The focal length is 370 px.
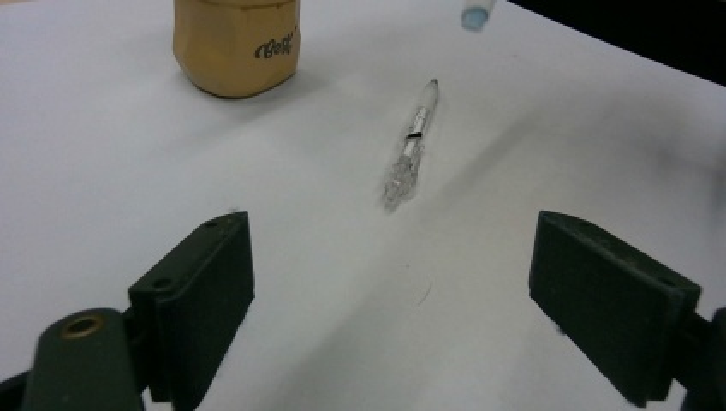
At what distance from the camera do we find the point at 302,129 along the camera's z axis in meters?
0.241

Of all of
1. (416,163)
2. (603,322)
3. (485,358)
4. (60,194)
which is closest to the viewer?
(603,322)

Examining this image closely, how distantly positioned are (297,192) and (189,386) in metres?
0.141

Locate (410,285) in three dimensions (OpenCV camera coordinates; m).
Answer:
(0.022, 0.037, 0.174)

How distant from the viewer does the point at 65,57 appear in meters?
0.253

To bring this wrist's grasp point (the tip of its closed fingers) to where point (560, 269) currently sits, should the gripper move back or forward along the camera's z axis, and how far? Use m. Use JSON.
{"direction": "back", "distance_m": 0.026}

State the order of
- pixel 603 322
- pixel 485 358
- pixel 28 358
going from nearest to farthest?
pixel 603 322
pixel 28 358
pixel 485 358

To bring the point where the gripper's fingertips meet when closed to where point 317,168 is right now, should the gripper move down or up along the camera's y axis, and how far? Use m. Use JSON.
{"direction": "up", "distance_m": 0.029}

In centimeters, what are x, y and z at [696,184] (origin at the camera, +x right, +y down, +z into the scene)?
(24.6, -1.6, 27.2)

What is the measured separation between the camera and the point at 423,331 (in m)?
0.159

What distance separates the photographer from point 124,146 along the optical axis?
0.204 metres

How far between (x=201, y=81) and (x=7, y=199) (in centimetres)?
12.0

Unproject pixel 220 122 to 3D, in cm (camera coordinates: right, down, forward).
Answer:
(-9.0, -5.2, 23.2)

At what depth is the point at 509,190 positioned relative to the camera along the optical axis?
0.233m

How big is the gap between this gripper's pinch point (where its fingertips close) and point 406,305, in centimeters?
6.6

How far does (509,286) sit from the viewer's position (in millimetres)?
183

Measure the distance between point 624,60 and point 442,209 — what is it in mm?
364

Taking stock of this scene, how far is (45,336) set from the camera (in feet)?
0.188

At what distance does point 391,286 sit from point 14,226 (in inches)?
6.59

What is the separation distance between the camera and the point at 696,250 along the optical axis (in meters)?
0.223

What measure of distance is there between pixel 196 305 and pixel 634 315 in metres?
0.082

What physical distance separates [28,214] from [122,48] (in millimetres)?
162

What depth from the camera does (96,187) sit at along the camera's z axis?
7.18 inches

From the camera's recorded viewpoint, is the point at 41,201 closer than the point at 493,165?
Yes

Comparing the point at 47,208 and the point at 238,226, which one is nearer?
the point at 238,226

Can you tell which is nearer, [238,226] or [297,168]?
[238,226]

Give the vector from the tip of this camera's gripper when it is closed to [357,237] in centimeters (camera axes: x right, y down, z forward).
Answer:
(-1.3, 0.8, 7.5)
